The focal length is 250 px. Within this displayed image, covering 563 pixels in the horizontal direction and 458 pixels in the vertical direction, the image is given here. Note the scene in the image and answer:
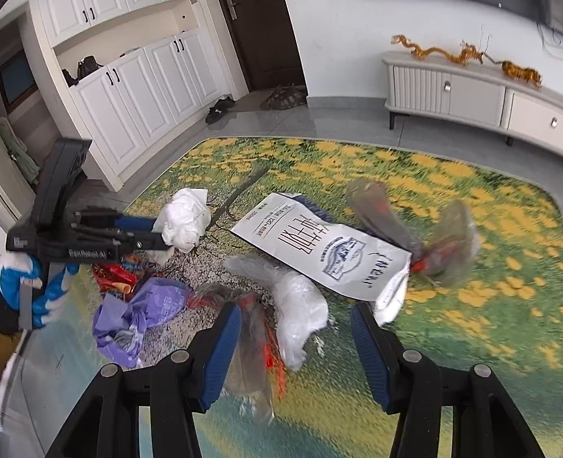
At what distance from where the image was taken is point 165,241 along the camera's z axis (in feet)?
0.743

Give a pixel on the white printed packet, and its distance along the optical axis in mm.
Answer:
[323, 257], 163 mm

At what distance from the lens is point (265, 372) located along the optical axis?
0.148 m

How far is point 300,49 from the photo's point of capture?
1.368 metres

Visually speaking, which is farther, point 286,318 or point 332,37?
point 332,37

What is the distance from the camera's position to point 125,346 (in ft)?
0.482

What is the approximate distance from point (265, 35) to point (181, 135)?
1244 mm

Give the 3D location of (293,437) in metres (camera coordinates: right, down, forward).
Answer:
(0.005, 0.125, 0.114)

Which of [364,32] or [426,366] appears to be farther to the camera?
[364,32]

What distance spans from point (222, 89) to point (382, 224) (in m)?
2.682

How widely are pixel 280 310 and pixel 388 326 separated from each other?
0.073m

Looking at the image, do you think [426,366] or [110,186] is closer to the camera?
[426,366]

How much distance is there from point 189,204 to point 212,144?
0.241 meters

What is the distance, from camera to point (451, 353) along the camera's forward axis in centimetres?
12.0

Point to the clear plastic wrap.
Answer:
(295, 310)

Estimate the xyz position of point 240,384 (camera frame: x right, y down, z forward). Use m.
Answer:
(-0.029, 0.104, 0.146)

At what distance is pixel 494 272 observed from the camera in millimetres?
144

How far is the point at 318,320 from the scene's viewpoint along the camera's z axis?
14.3 cm

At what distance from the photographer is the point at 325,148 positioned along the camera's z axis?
0.324 m
